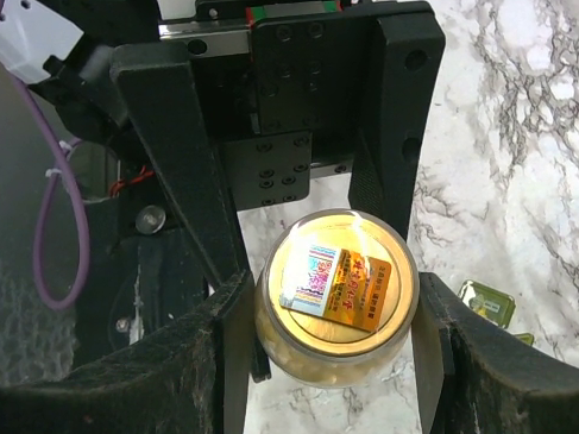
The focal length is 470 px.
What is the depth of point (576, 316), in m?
0.358
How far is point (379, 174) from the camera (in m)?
0.173
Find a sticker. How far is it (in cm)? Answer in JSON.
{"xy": [340, 285], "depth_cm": 11.6}
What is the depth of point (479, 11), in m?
0.495
